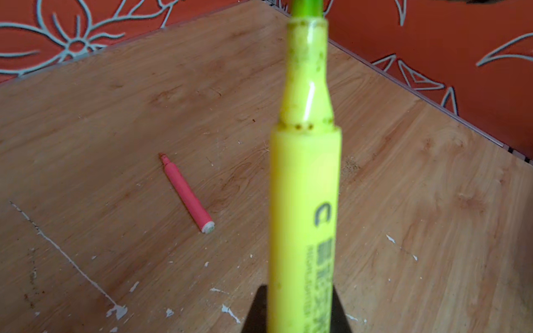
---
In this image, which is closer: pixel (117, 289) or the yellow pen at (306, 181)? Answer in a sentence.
The nearer one is the yellow pen at (306, 181).
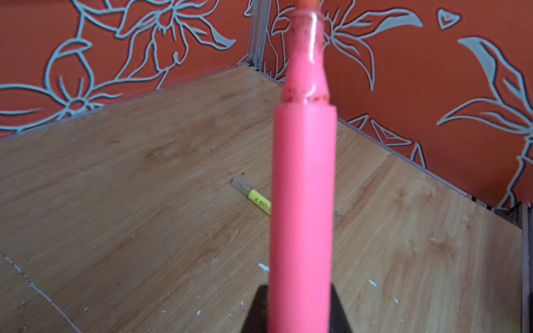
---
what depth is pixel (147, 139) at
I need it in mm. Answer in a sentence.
Pixel (147, 139) sits about 501 millimeters away.
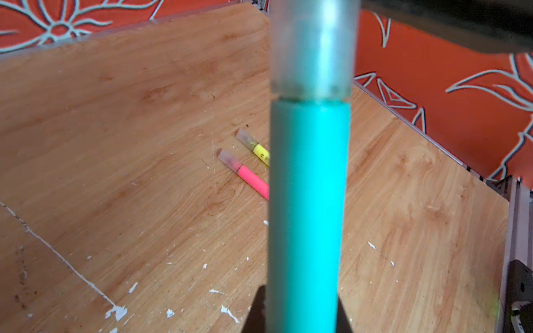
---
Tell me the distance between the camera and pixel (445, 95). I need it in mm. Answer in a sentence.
Its depth is about 561 millimeters.
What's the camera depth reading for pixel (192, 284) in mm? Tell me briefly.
About 310 millimeters.
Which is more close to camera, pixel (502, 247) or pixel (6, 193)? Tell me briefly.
Closer: pixel (6, 193)
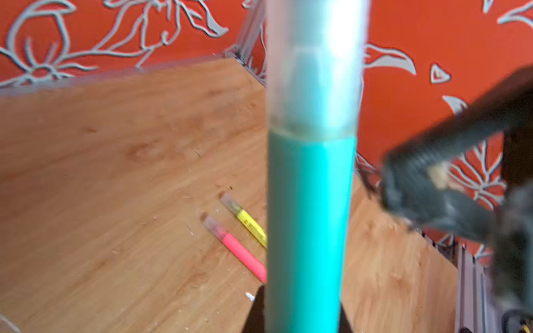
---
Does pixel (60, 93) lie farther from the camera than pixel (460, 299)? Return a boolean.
false
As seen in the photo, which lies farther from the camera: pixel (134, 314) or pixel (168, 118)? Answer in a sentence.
Pixel (168, 118) is the more distant one.
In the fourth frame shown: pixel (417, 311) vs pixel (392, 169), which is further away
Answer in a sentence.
Pixel (417, 311) is further.
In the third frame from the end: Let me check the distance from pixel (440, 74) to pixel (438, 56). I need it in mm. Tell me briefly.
approx 36 millimeters
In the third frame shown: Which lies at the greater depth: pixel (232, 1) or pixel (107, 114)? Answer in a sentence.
Pixel (232, 1) sits farther back.
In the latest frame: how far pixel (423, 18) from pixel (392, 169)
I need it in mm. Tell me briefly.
Around 597 millimeters.
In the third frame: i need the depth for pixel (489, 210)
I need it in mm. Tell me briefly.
477 millimeters or so.
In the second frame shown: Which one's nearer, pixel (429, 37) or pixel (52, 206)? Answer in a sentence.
Pixel (52, 206) is closer.
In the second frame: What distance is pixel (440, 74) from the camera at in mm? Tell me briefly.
Somewhere near 533 millimeters.
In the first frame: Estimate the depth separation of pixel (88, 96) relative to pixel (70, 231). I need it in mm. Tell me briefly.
Estimated 109 millimeters.
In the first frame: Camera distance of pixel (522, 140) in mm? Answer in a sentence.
Pixel (522, 140) sits about 500 millimeters away.
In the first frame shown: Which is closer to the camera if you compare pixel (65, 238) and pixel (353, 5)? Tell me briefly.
Pixel (65, 238), I think.
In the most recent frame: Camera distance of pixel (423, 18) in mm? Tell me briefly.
Roughly 514 millimeters from the viewpoint.
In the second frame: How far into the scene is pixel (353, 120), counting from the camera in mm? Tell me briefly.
710 millimeters or so.
